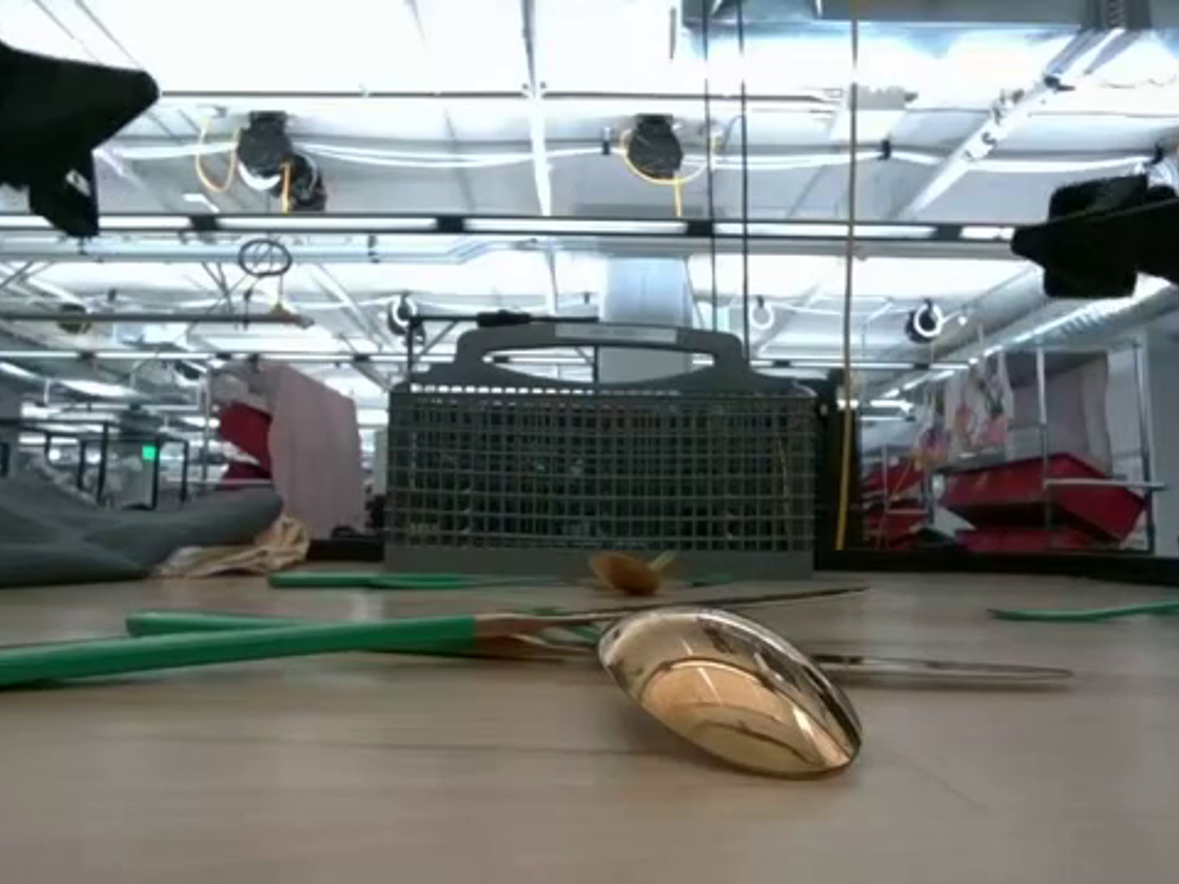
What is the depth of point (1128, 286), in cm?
38.3
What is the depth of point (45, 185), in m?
0.403
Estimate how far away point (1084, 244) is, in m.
0.330
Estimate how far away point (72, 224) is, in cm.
44.7
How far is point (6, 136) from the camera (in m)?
0.362
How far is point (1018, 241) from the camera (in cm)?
36.5
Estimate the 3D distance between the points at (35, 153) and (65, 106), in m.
0.036
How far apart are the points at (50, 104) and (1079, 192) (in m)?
0.508
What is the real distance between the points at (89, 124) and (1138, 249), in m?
0.471
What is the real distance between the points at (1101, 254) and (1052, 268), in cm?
4.2
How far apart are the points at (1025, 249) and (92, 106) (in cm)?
43.5
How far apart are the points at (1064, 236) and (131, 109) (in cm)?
44.4
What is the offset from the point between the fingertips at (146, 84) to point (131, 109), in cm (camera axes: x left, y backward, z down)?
0.9, -0.3, 1.0
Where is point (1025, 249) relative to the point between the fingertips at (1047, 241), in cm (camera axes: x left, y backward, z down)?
0.0, -1.7, -0.1
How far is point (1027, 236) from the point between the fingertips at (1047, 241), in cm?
1.7
